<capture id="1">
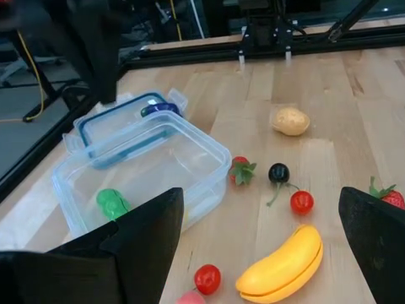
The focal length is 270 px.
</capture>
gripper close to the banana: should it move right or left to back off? left
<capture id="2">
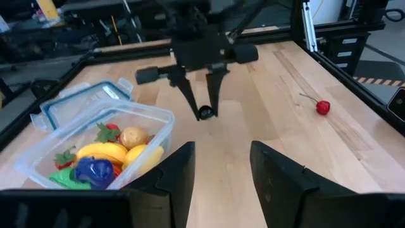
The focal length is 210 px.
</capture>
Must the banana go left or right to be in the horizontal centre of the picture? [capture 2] right
